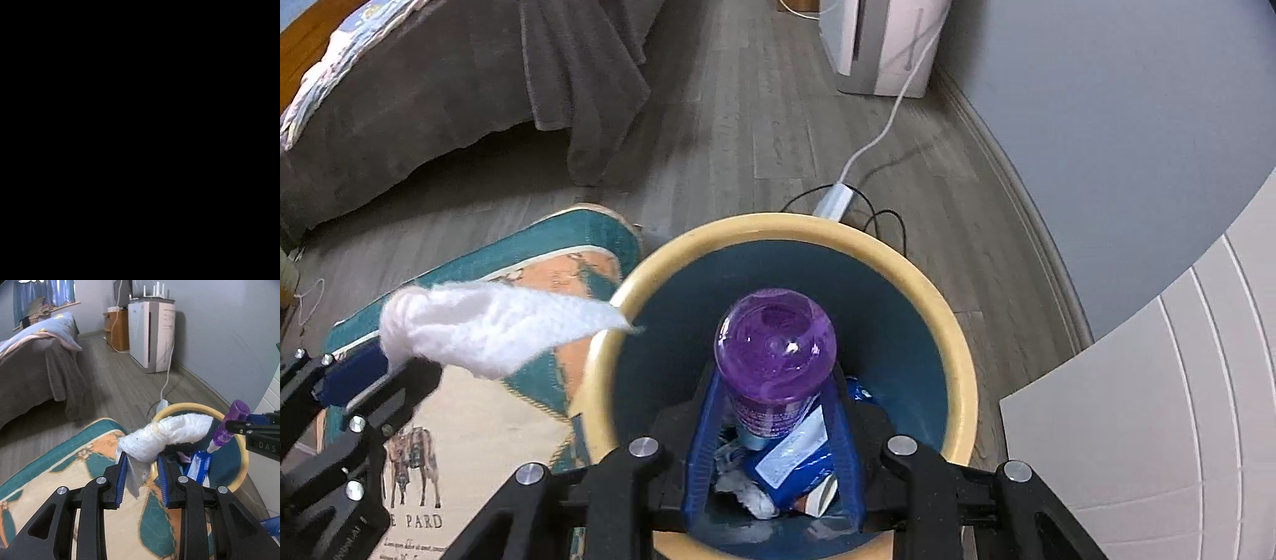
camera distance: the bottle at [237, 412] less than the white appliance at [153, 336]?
Yes
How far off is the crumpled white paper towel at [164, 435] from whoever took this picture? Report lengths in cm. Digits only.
10.9
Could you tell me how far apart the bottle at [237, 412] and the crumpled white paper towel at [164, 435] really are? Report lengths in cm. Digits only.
12.0
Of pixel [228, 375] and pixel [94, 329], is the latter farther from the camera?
Yes
